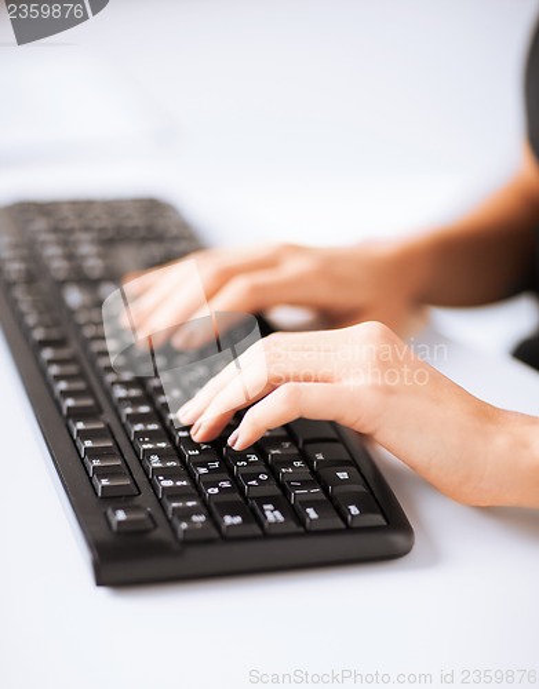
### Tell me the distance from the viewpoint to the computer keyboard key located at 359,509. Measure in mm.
566 mm

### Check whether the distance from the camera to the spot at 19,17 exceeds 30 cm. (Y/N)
Y

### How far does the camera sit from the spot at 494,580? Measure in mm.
560 mm

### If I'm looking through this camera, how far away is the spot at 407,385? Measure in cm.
60 cm

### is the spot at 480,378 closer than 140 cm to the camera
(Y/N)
Y

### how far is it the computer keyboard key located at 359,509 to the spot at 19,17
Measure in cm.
25 cm

